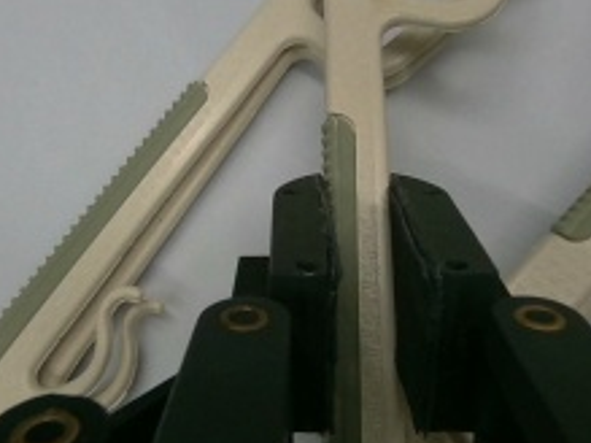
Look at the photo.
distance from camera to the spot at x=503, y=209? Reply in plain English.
Along the camera's viewing axis, the spot at x=503, y=209 is 4.5 in out.

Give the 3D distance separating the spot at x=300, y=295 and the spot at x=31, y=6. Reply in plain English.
The 3D distance between the spot at x=300, y=295 and the spot at x=31, y=6 comes to 4.6 in.

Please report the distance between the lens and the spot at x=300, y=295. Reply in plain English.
The distance from the camera to the spot at x=300, y=295 is 3.0 in.

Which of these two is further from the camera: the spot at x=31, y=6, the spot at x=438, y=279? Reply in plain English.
Of the spot at x=31, y=6 and the spot at x=438, y=279, the one farther from the camera is the spot at x=31, y=6.

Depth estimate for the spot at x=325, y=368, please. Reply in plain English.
The camera is separated from the spot at x=325, y=368 by 3.1 in.

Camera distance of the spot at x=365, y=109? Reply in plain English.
The distance between the lens and the spot at x=365, y=109 is 3.7 in.

